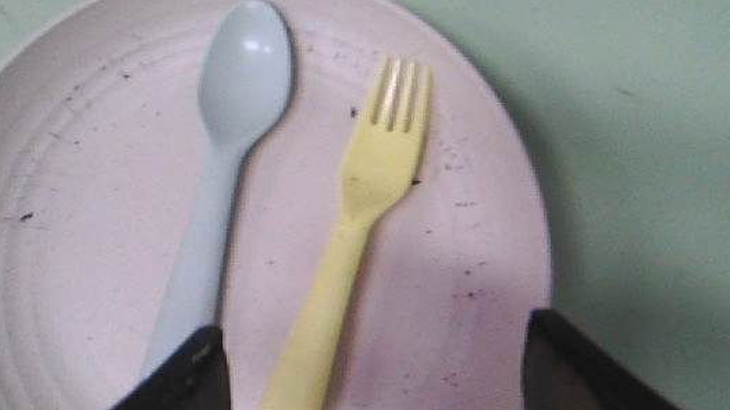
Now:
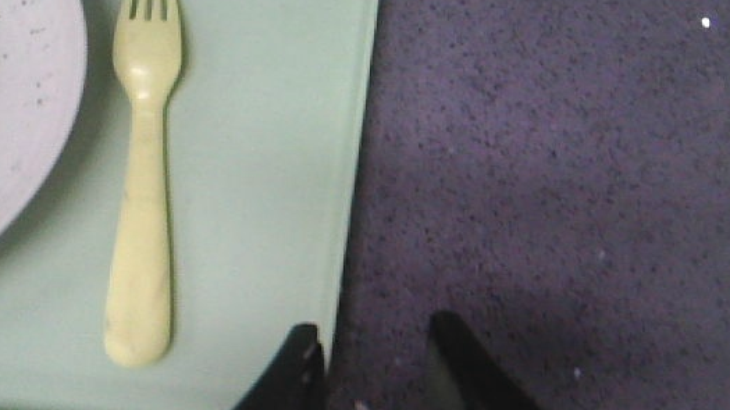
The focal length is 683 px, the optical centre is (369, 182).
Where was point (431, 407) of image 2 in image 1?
on the gripper
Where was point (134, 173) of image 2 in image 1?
hidden
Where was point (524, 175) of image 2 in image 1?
out of view
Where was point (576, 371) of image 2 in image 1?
out of view
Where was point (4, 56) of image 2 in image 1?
[428, 232]
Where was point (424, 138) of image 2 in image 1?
out of view
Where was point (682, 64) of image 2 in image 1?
out of view
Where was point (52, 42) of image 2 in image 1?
[484, 221]
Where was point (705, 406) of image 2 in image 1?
out of view
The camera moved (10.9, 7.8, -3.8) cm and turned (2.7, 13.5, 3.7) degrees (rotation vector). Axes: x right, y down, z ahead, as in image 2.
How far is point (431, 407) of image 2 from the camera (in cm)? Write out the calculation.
In image 1: it moves with the camera, so can't triangulate
Depth ≈ 11.1 cm
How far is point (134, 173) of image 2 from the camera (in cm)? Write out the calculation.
In image 1: hidden, so can't triangulate
Depth ≈ 26.2 cm
